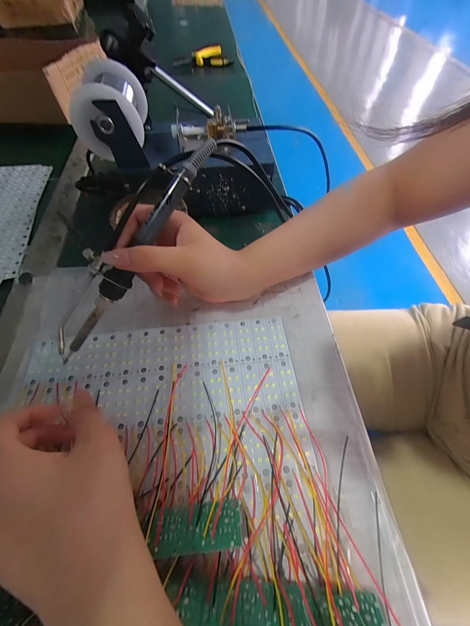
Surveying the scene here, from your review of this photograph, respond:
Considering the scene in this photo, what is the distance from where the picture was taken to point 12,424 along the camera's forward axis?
0.165 m

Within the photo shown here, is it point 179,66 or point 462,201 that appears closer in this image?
point 462,201

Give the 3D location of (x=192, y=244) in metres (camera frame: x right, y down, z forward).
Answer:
(-0.035, -0.056, 0.214)

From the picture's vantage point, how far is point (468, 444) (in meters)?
0.302

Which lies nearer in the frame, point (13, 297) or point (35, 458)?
point (35, 458)

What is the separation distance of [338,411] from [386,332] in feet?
0.689

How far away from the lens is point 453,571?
0.895ft

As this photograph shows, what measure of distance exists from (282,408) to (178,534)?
0.113 metres

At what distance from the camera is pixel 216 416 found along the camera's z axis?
21.8 centimetres

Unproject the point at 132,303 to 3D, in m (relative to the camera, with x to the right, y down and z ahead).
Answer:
(-0.109, -0.010, 0.276)

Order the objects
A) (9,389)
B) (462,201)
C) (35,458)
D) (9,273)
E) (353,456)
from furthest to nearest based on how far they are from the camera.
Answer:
(9,273) > (462,201) > (9,389) > (353,456) > (35,458)

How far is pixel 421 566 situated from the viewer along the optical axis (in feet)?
0.903

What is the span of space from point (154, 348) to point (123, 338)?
0.033 metres

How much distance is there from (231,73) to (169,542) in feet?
2.955

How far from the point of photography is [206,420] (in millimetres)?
217

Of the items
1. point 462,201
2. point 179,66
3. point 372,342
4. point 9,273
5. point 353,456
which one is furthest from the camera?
point 179,66

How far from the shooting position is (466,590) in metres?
0.268

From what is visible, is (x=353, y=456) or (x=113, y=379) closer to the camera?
(x=353, y=456)

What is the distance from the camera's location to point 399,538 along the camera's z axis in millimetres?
177

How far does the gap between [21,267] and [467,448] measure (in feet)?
1.836

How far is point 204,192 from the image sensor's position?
1.038 ft

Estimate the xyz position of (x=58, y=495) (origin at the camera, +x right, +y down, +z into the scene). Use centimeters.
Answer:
(-9.1, 9.4, 13.3)

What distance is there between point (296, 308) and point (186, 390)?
0.458 feet
